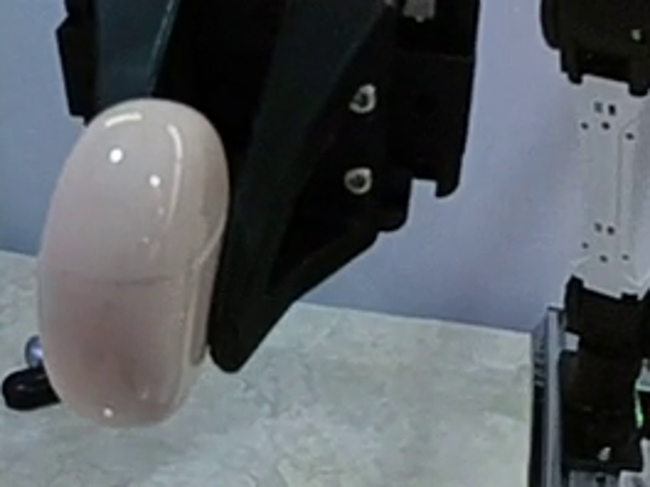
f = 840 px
the point at (x=35, y=389) farther than the point at (x=205, y=318) by - 55.1 centimeters
which nearer the point at (x=614, y=434) vs the point at (x=535, y=92) - the point at (x=614, y=434)
the point at (x=30, y=229) distance from the point at (x=35, y=389) - 44.5 centimeters
